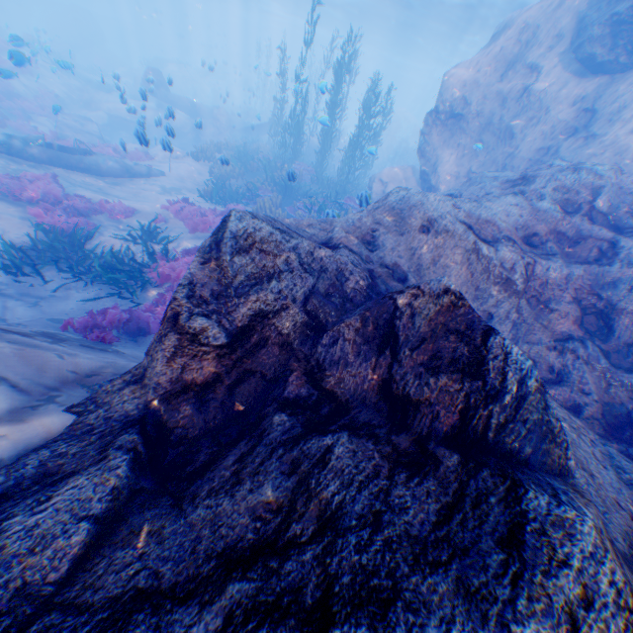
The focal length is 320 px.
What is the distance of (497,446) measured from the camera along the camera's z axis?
2.46 m

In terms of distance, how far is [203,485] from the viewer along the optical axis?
8.64ft

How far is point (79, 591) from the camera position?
1854 millimetres

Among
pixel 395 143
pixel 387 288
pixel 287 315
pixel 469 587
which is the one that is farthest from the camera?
pixel 395 143

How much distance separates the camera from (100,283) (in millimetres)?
7934

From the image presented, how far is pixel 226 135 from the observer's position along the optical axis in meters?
25.8

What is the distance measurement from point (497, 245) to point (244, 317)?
4895 mm

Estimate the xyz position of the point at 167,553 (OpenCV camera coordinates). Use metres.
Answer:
(-0.99, 1.57, 2.10)

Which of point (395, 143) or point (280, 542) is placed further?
point (395, 143)

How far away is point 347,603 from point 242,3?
70.7 meters

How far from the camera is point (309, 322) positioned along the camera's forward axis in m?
3.99

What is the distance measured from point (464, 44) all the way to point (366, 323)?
4487cm

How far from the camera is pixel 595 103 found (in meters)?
11.0

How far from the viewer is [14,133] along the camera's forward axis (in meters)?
15.5

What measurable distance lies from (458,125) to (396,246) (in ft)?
39.0

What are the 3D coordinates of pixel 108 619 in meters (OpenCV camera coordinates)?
(-1.14, 1.66, 1.73)

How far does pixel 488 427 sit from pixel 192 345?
277cm

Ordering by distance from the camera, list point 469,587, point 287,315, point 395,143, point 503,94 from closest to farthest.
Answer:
point 469,587, point 287,315, point 503,94, point 395,143

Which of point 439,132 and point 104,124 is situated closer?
point 439,132

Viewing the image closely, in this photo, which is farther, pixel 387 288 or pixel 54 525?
pixel 387 288

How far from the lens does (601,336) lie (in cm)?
567

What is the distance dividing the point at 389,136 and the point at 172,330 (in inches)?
1407

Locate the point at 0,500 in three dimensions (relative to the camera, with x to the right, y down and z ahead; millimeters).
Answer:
(-2274, 1327, 2277)
